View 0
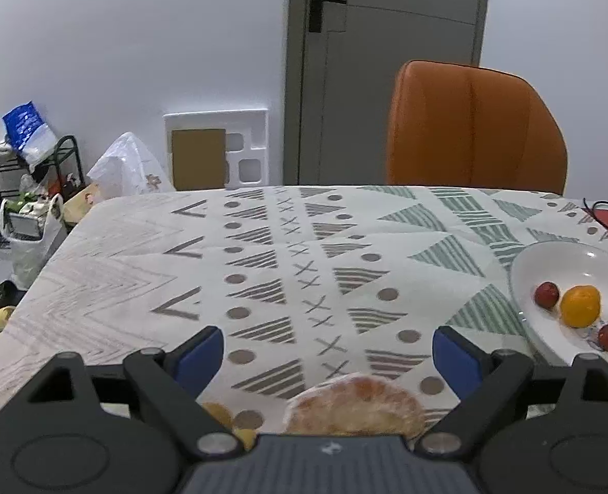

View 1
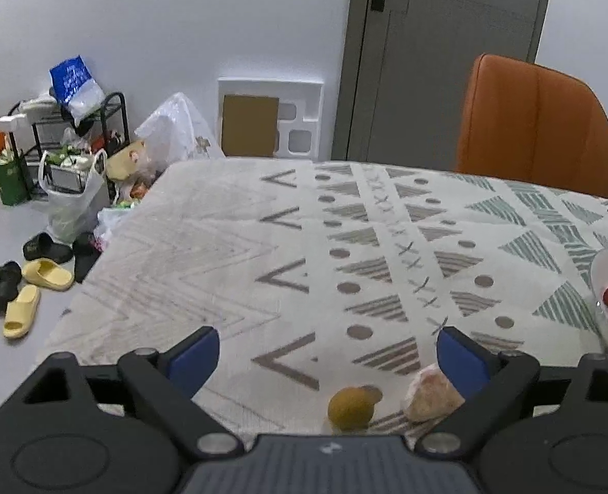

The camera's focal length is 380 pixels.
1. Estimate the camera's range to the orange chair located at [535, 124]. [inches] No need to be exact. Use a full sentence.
The orange chair located at [535, 124] sits 27 inches from the camera.
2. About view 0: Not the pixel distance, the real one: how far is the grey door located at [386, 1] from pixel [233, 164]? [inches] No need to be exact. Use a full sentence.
The Euclidean distance from the grey door located at [386, 1] to pixel [233, 164] measures 39 inches.
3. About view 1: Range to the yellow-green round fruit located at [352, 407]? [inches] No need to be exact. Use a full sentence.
The yellow-green round fruit located at [352, 407] has a depth from the camera of 8 inches.
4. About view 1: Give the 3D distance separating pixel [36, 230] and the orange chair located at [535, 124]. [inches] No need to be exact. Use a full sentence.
The straight-line distance between pixel [36, 230] and the orange chair located at [535, 124] is 77 inches.
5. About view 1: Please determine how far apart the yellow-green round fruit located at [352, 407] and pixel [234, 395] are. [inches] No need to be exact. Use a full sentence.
Measured in 3D, the distance from the yellow-green round fruit located at [352, 407] to pixel [234, 395] is 3 inches.
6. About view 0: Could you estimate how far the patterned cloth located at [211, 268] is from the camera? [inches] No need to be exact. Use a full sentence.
The range from the camera to the patterned cloth located at [211, 268] is 14 inches.
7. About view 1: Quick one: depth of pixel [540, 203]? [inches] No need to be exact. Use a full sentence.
The depth of pixel [540, 203] is 18 inches.
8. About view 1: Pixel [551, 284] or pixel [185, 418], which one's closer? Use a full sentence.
Between pixel [185, 418] and pixel [551, 284], the one more in the foreground is pixel [185, 418].
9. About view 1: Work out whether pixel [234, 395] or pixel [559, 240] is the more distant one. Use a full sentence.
From the camera's viewpoint, the farther of pixel [234, 395] and pixel [559, 240] is pixel [559, 240].
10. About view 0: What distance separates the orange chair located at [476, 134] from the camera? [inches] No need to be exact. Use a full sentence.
The orange chair located at [476, 134] sits 30 inches from the camera.
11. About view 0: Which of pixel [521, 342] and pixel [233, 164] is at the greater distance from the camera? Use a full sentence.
Measured from the camera, the farther of pixel [521, 342] and pixel [233, 164] is pixel [233, 164].
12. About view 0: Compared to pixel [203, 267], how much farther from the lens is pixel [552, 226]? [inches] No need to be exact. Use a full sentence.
From the viewpoint, pixel [552, 226] is farther than pixel [203, 267] by approximately 3 inches.
